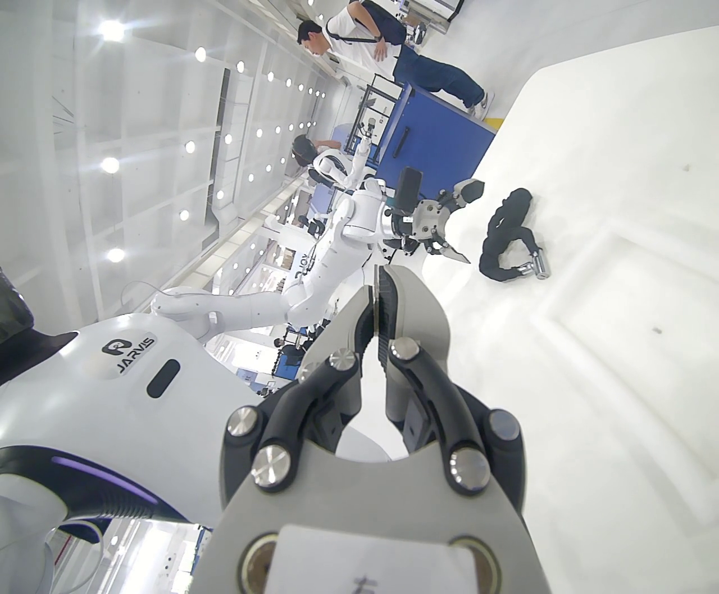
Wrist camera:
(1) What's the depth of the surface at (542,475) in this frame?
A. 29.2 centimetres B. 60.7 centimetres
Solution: A
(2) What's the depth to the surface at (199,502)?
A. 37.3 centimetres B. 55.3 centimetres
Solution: A
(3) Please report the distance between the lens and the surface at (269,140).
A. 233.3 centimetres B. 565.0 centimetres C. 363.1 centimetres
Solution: B
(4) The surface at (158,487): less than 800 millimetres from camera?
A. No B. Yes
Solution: B
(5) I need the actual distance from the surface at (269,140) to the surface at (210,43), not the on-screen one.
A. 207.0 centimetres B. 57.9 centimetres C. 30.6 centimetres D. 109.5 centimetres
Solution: A
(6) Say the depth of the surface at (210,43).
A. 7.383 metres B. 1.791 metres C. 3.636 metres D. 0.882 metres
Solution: C
